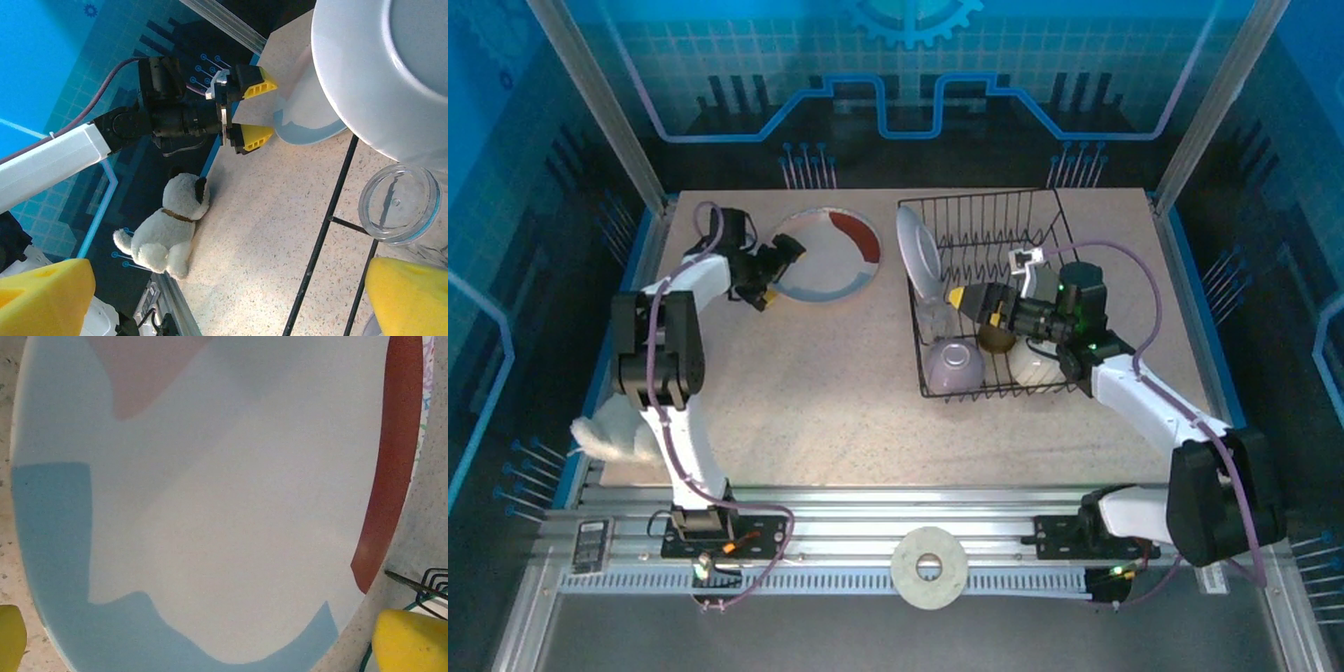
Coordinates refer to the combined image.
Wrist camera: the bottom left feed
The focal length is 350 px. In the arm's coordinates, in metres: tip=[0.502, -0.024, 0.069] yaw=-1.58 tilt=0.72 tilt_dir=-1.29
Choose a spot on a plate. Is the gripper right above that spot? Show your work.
Plate: at (218, 462)
Spot straight below the gripper: (127, 573)
Offset right in the image: about 0.047 m
Offset up in the image: about 0.033 m
Image right, in the arm's axes = (cos(yaw), sin(yaw)) = (cos(-1.58), sin(-1.58)) = (-0.009, -1.000)
Image up, in the arm's axes = (-sin(yaw), cos(yaw)) = (1.000, -0.009)
Move = offset right * image right + offset up * image up = 0.047 * (-0.009, -1.000) + 0.033 * (1.000, -0.009) = (0.033, -0.047) m
Goal = tip + move = (0.502, -0.024) + (0.033, -0.047) = (0.535, -0.071) m
Distance to move = sqrt(0.033^2 + (-0.047)^2) = 0.057 m
Lined up (within 0.02 m)? 0.057 >= 0.02, so no
